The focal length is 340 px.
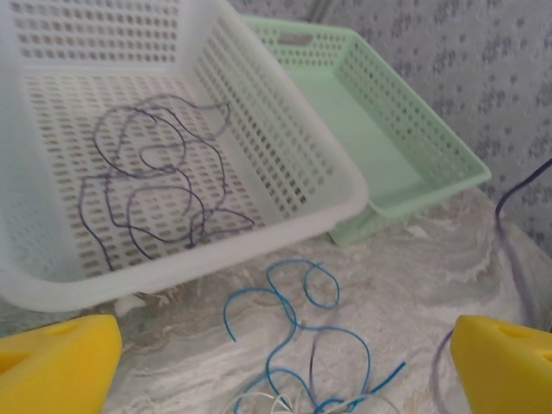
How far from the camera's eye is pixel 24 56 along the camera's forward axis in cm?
34.6

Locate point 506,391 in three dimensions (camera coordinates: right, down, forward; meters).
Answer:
(0.049, 0.040, 0.073)

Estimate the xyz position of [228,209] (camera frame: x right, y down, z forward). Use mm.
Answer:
(-52, 2, 347)

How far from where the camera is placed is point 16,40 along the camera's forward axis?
33.4 cm

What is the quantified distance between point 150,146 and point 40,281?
0.22 meters

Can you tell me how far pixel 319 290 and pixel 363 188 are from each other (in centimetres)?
11.5

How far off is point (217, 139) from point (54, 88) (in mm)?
176

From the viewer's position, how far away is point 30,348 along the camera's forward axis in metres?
0.07

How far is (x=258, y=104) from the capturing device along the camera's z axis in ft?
1.20

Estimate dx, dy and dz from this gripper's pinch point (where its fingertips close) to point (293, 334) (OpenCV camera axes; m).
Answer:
(0.011, 0.078, 0.207)

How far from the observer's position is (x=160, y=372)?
244 millimetres

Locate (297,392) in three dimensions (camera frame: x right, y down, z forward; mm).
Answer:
(14, 149, 272)

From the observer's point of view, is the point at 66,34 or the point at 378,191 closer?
the point at 66,34

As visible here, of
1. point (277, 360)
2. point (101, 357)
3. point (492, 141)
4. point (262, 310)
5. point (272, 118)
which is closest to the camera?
point (101, 357)

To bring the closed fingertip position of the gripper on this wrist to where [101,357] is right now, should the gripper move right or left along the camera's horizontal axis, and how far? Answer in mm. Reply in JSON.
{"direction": "left", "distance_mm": 47}

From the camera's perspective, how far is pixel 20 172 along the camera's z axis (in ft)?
0.80

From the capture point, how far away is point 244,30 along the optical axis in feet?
1.23

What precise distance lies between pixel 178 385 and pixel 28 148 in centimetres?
23.7

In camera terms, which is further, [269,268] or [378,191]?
[378,191]

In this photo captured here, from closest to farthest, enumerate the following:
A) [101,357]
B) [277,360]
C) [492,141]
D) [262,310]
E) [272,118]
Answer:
[101,357] < [277,360] < [262,310] < [272,118] < [492,141]

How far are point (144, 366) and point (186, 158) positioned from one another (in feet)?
0.68

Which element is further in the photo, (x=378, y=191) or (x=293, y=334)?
(x=378, y=191)

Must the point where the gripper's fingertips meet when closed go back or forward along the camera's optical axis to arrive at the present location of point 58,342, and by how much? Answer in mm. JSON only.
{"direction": "back", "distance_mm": 19}

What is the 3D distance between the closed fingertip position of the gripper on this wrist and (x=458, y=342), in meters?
0.05

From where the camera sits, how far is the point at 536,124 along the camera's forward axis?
0.56 metres

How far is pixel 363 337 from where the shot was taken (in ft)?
1.07

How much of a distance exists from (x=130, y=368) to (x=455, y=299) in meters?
0.36
